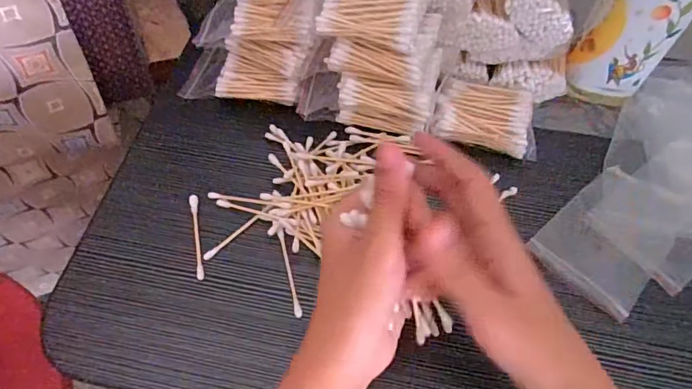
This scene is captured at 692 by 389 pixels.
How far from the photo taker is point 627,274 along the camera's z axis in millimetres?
339

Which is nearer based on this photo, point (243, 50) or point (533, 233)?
point (533, 233)

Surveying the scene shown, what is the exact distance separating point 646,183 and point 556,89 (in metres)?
0.103

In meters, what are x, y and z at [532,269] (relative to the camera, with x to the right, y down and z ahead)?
(0.092, 0.037, 0.239)

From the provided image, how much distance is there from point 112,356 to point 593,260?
0.334 metres

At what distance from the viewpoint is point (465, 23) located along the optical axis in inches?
14.87

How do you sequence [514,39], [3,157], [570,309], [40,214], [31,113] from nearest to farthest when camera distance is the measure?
[570,309]
[514,39]
[31,113]
[3,157]
[40,214]

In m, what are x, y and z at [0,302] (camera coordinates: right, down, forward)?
(-0.271, 0.084, 0.360)

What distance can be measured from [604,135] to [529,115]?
65 mm

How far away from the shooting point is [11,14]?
15.38 inches

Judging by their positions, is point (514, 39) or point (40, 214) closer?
point (514, 39)

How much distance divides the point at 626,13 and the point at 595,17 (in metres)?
0.030

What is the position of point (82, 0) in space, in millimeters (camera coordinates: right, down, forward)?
(-239, -176, 423)

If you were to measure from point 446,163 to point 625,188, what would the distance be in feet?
0.641

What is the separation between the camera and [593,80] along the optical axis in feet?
1.352

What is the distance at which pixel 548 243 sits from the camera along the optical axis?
0.349 metres

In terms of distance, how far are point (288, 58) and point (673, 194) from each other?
31.4cm

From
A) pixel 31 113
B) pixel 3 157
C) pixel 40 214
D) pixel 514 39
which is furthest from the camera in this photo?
pixel 40 214

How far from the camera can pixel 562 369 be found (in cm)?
22.6

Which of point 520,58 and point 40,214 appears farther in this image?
point 40,214

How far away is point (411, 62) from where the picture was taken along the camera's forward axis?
341 millimetres

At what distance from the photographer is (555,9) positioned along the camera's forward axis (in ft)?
1.200

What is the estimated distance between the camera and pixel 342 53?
1.161 ft
